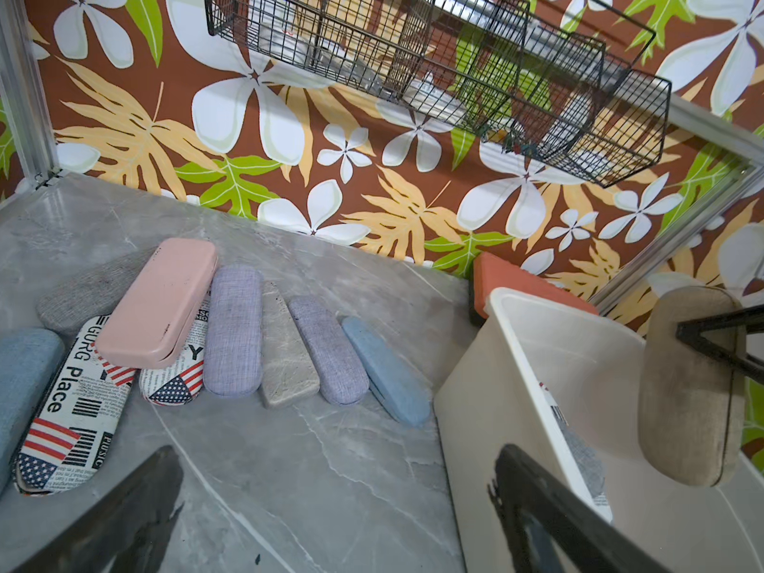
Operator: Does the end effector need a leftward or rightward shift to align with the cream-white plastic tub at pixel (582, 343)?
a) right
b) left
Robot: a
Operator: how far is the cream-white plastic tub in front of gripper along the direction its pointing
a) 369 millimetres
b) 263 millimetres
Robot: b
